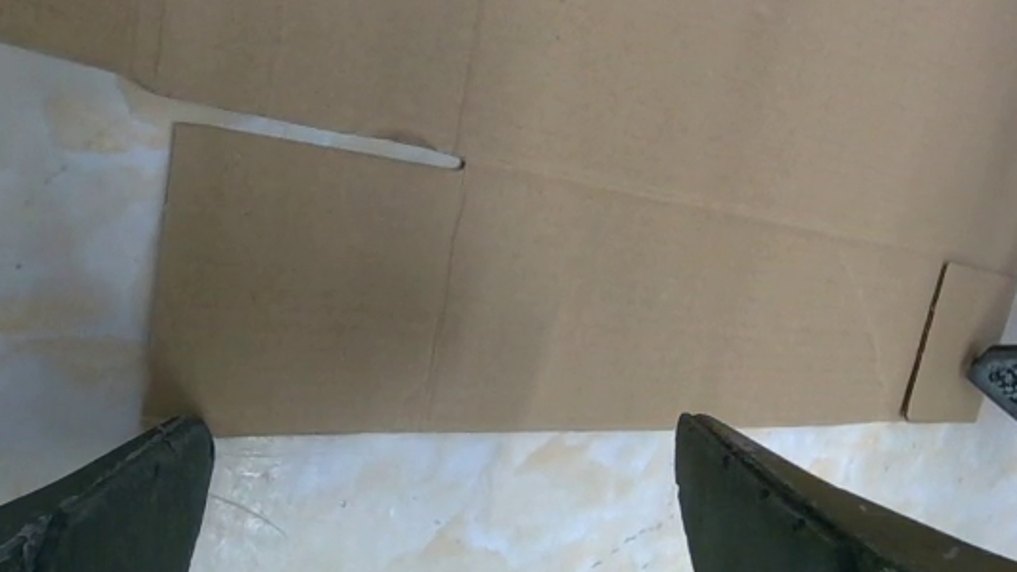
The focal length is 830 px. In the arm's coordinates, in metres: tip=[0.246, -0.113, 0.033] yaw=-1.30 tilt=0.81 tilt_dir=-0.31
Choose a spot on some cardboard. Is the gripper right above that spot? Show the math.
Cardboard: pixel (975, 296)
Spot straight below the gripper: (373, 399)
Error right in the picture ≈ 0.241 m
Error up in the picture ≈ 0.001 m
Picture right, in the arm's axes = (cos(yaw), sin(yaw)) = (cos(-1.30), sin(-1.30)) = (0.267, -0.964)
Picture up, in the arm's axes = (-sin(yaw), cos(yaw)) = (0.964, 0.267)
Move = error right × picture right + error up × picture up = 0.241 × (0.267, -0.964) + 0.001 × (0.964, 0.267) = (0.065, -0.232) m
New position = tip + move = (0.246, -0.113) + (0.065, -0.232) = (0.311, -0.345) m
Distance to move = √(0.065² + (-0.232)²) = 0.241 m
Lined up (within 0.02 m)? 0.241 ≥ 0.02, so no
